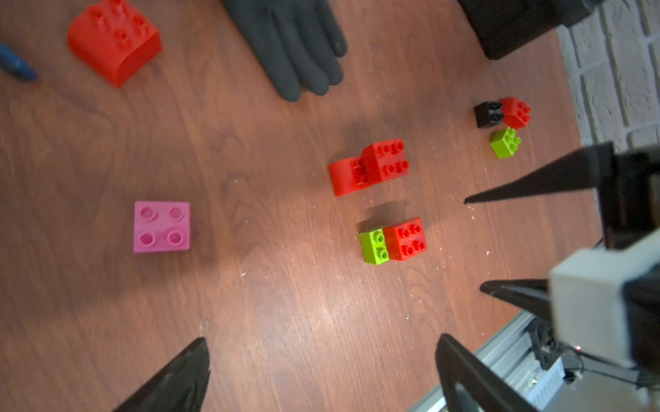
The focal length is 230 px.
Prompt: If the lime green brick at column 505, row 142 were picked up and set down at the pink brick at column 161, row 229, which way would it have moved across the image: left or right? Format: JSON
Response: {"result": "left"}

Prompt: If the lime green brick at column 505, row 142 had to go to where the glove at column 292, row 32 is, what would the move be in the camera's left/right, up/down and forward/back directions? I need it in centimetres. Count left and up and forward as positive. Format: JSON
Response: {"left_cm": 30.7, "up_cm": 5.0, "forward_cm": -15.1}

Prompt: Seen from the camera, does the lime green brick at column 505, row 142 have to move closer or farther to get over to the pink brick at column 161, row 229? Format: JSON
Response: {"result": "closer"}

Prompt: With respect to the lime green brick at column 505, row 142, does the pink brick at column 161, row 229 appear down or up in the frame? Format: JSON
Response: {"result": "down"}

